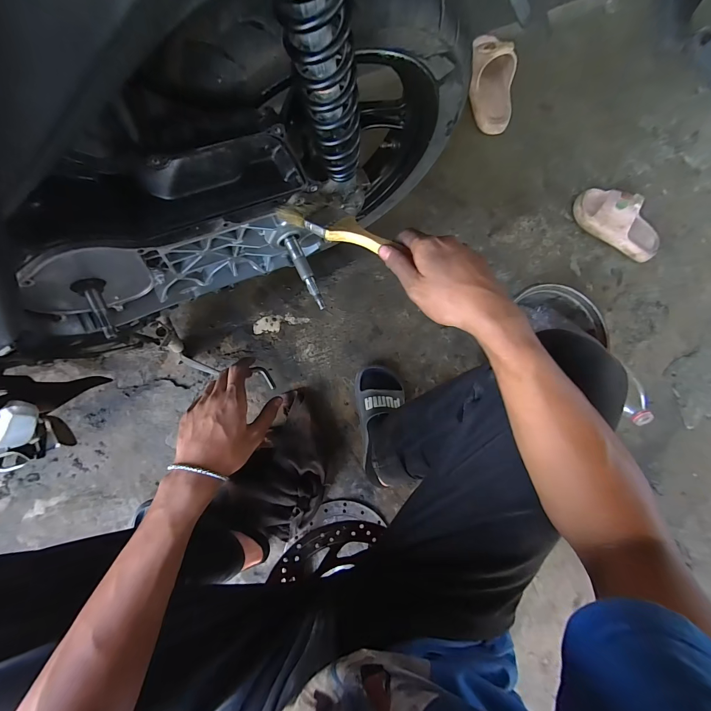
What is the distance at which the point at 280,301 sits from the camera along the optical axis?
731 mm

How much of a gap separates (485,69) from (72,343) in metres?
1.108

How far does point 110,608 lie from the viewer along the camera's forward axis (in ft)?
0.866

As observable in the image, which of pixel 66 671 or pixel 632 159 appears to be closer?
pixel 66 671

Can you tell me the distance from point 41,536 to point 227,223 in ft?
2.319

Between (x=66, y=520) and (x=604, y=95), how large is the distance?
1664 mm

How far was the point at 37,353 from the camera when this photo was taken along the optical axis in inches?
17.72

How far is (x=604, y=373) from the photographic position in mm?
323

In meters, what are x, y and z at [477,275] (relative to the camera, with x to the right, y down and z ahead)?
(0.108, -0.071, 0.282)

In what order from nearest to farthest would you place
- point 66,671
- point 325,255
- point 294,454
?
point 66,671 → point 294,454 → point 325,255

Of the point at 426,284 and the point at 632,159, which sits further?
the point at 632,159

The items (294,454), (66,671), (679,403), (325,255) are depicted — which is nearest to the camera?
(66,671)

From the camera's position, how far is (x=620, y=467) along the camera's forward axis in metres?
0.260

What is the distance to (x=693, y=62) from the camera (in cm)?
91.8

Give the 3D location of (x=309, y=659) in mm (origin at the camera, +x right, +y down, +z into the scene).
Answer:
(-47, 311, 327)

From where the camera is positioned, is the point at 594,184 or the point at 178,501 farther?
the point at 594,184

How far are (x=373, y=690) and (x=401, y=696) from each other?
29mm

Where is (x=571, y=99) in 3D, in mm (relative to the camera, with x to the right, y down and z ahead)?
(593, -702, 876)

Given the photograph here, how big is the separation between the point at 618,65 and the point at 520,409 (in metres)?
1.236

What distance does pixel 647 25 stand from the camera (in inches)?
35.35

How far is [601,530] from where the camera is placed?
25.7 centimetres

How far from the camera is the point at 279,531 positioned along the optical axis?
2.080 ft

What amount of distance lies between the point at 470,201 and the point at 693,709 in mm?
883
